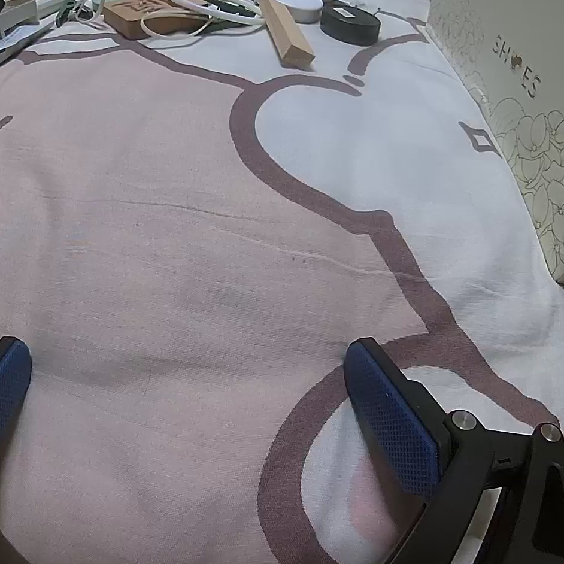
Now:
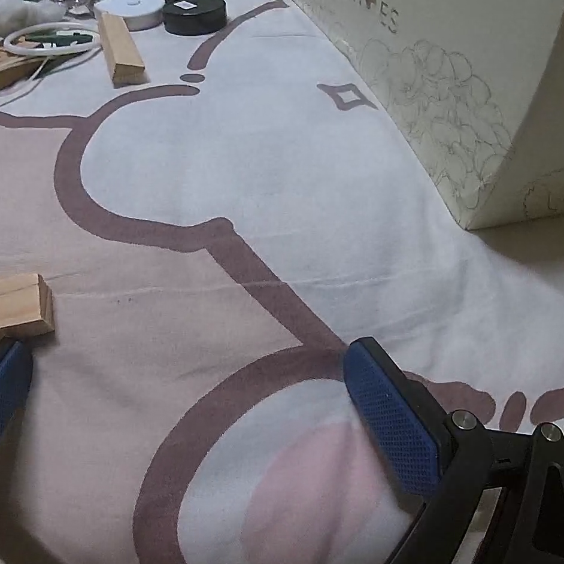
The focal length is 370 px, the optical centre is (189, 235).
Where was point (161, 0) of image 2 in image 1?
[320, 1]
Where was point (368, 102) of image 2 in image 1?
[496, 150]
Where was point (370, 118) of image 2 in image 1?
[497, 164]
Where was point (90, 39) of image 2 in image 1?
[252, 15]
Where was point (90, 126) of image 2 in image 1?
[261, 93]
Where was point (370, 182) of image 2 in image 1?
[496, 218]
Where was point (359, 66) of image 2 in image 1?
[489, 117]
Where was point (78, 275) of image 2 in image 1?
[256, 222]
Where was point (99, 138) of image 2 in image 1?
[272, 106]
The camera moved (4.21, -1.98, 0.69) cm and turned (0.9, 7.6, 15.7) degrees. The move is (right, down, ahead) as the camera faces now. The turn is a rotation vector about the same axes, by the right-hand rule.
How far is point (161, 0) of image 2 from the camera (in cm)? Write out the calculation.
Match in image 1: (320, 1)
Lens distortion: too large to triangulate
Depth by eye ≈ 25.9 cm
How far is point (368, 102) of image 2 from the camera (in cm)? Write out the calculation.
Match in image 1: (496, 150)
Lens distortion: too large to triangulate
Depth by eye ≈ 17.2 cm
